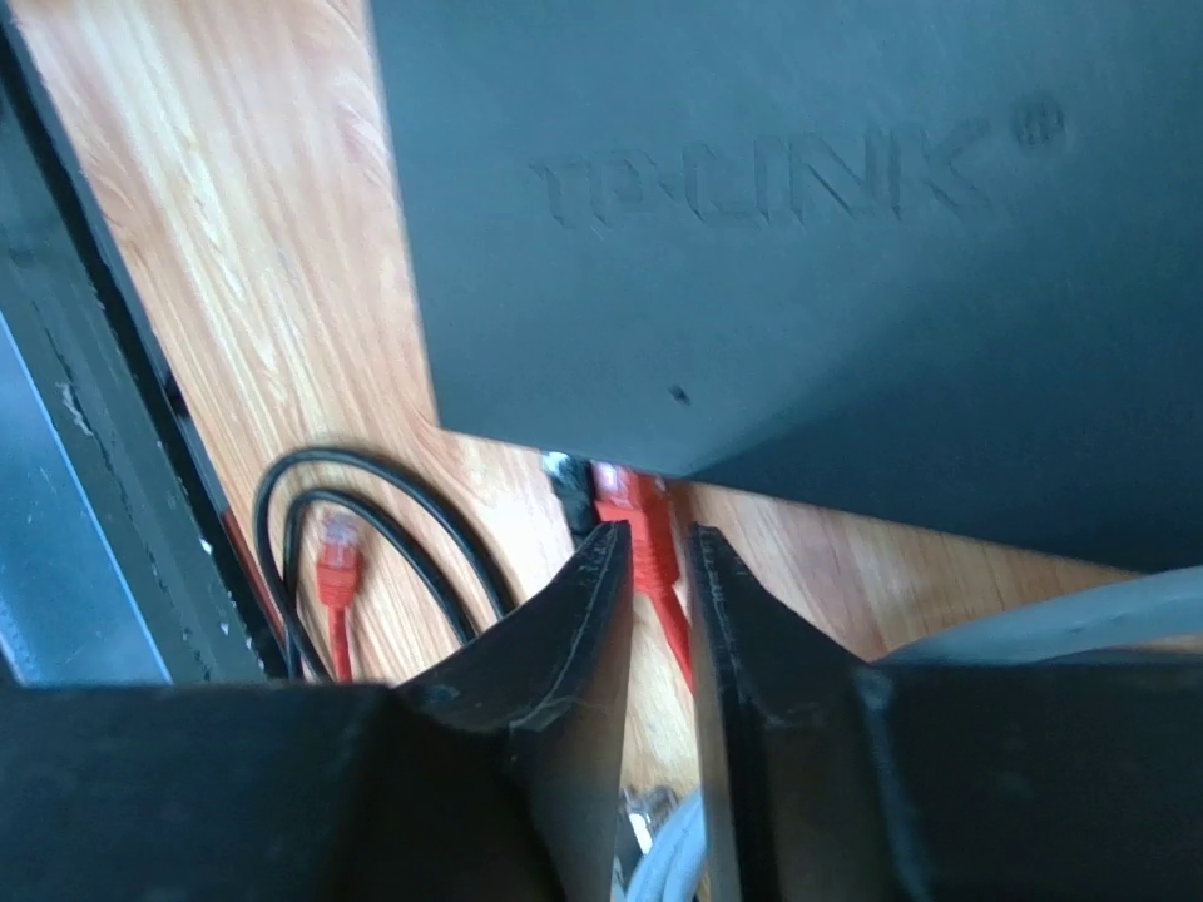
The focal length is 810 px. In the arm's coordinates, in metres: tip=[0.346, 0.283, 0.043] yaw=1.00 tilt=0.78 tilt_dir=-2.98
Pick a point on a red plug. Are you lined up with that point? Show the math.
Red plug: pixel (342, 530)
Going straight down, the gripper lands at: (729, 495)
Offset right in the picture ~ -0.154 m
Offset up in the picture ~ -0.049 m
Picture right, in the arm's axes = (cos(yaw), sin(yaw)) = (cos(1.00), sin(1.00)) = (0.540, 0.841)
Picture up, in the arm's axes = (-sin(yaw), cos(yaw)) = (-0.841, 0.540)
Move = offset right * picture right + offset up * picture up = -0.154 * (0.540, 0.841) + (-0.049) * (-0.841, 0.540) = (-0.042, -0.156) m
New position = tip + move = (0.346, 0.283) + (-0.042, -0.156) = (0.304, 0.127) m
Distance to move = sqrt((-0.042)**2 + (-0.156)**2) = 0.162 m
Lined up (within 0.02 m)? 0.162 >= 0.02, so no
